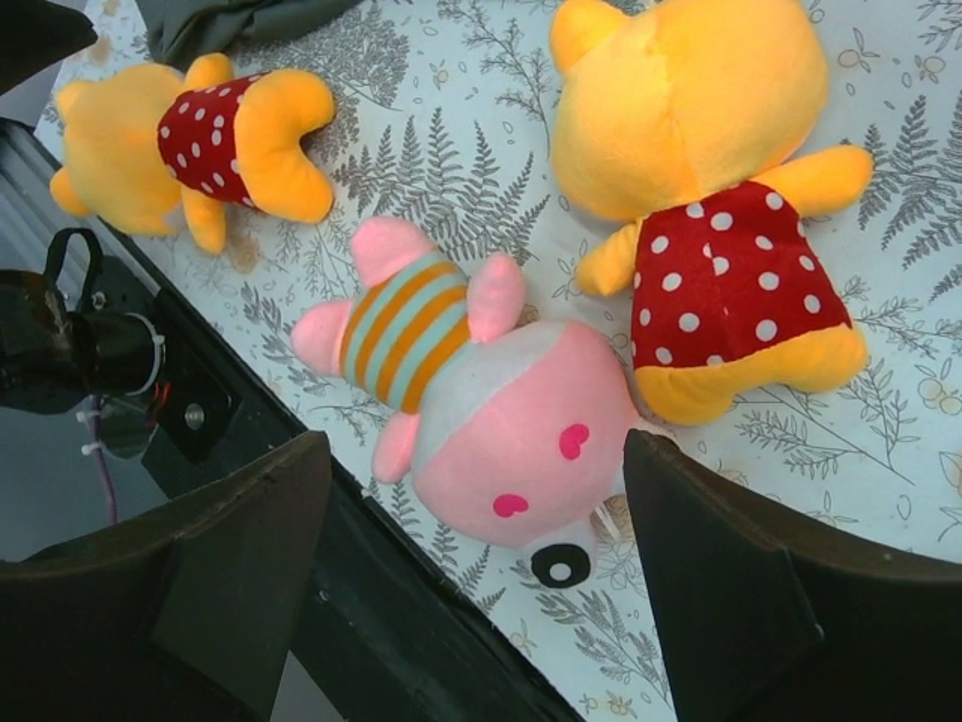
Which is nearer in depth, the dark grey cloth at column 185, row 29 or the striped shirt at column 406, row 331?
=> striped shirt
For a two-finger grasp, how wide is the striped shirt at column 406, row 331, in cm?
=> 8.2
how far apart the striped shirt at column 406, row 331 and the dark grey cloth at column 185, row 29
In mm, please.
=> 302
